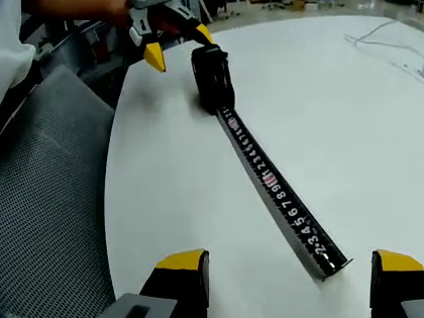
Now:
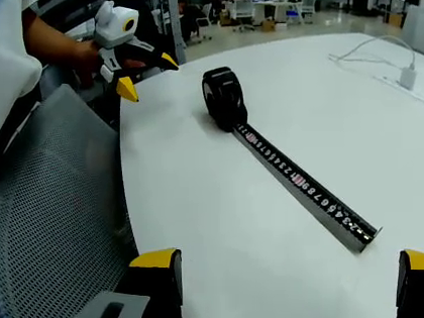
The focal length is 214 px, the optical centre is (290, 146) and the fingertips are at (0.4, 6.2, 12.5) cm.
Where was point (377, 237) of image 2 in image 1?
[345, 267]
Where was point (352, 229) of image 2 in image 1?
[317, 252]
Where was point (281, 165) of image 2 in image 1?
[255, 158]
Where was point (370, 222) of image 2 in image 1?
[340, 249]
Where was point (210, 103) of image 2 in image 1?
[199, 83]
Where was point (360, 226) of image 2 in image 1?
[328, 250]
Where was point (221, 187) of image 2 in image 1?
[191, 177]
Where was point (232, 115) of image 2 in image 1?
[219, 96]
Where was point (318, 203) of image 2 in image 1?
[284, 212]
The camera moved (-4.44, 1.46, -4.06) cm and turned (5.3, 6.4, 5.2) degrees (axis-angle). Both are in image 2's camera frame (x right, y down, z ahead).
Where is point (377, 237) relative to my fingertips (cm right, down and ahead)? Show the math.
Match in image 1: (345, 267)
Lens distortion: noticeable, but triangulation still works here
Corrected for the turn = (345, 267) rotated by (-5.3, -6.4, -5.2) degrees = (334, 286)
Disparity in y = 286 - 237 = 49 px
Pixels from centre = 286 - 146 = 140 px
Depth = (focal length · move down - pixels from centre · move ahead) / disparity = (214 · 1.46 - 140 · (-4.06)) / 49 = (312.44 - (-568.4)) / 49 = 880.84 / 49 = 18.0 cm
Right of the camera ≈ 8.3 cm
Down from the camera ≈ 8.7 cm
From the fingertips = (right, down, depth) - fingertips = (8.3, 8.7, 18.0) - (0.4, 6.2, 12.5) = (7.9, 2.5, 5.5) cm
If I closed now, would that point be between the fingertips? no
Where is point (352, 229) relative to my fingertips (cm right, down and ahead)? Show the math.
Match in image 1: (317, 252)
Lens distortion: noticeable, but triangulation still works here
Corrected for the turn = (317, 252) rotated by (-5.3, -6.4, -5.2) degrees = (305, 275)
Disparity in x = 305 - 352 = -47 px
Pixels from centre = 305 - 290 = 15 px
Depth = (focal length · move right - pixels from centre · move ahead) / disparity = (214 · (-4.44) - 15 · (-4.06)) / (-47) = (-950.16 - (-60.9)) / (-47) = -889.26 / (-47) = 18.9 cm
Right of the camera ≈ 6.0 cm
Down from the camera ≈ 8.0 cm
From the fingertips = (right, down, depth) - fingertips = (6.0, 8.0, 18.9) - (0.4, 6.2, 12.5) = (5.6, 1.8, 6.4) cm
If I closed now, would that point be between the fingertips? no
